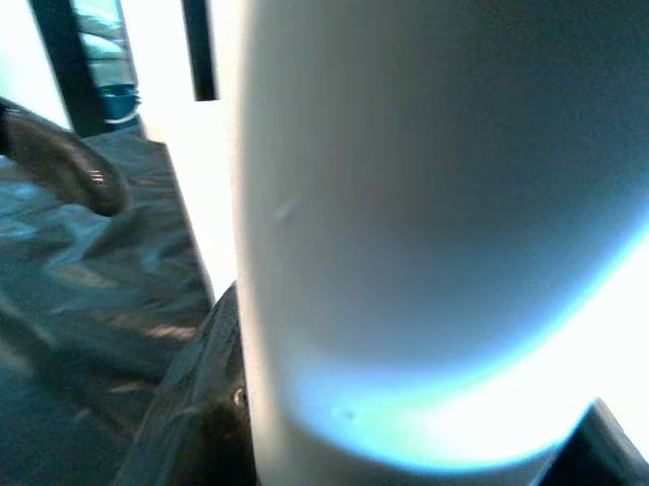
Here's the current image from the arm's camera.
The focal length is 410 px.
Question: Depth of point x=388, y=365 from the viewer? Report lengths in cm. Answer in JSON.
Answer: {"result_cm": 6.6}

Question: Point x=434, y=140 from point x=376, y=343, distance? Report lengths in cm. Answer in JSON.
Answer: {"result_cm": 3.4}

Question: Estimate the camera's range to point x=481, y=377. Report lengths in cm. Answer in JSON.
Answer: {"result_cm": 6.2}

Question: Say the depth of point x=281, y=236. Report lengths in cm. Answer in JSON.
Answer: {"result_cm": 6.6}

Question: Using depth, how far is point x=388, y=365 from point x=481, y=377? Report lengths in cm. Answer in JSON.
Answer: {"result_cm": 1.4}

Question: Judging from the image, how far is point x=281, y=236 from point x=379, y=400? Report lengths in cm. Answer in JSON.
Answer: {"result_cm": 3.2}

